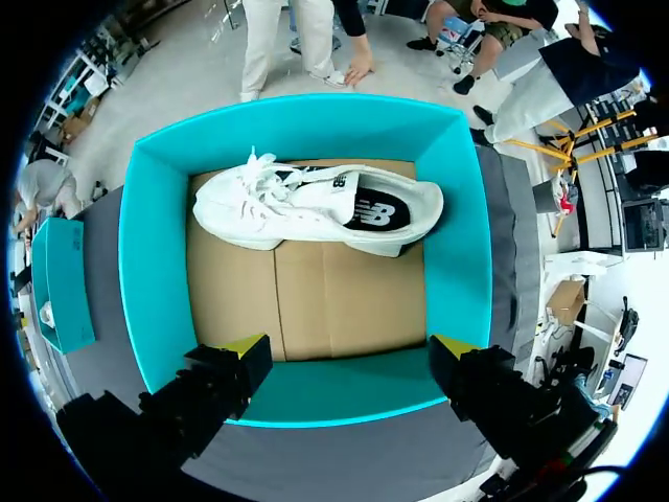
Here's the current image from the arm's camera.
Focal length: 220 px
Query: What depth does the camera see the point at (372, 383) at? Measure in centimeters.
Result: 22.0
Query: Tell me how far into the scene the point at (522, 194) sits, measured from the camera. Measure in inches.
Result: 13.7
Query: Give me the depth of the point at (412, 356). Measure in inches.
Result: 11.0
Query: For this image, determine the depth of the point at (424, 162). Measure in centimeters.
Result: 27.3
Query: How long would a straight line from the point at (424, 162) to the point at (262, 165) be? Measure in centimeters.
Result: 21.1
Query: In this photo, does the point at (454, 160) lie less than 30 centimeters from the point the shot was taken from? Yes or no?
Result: Yes
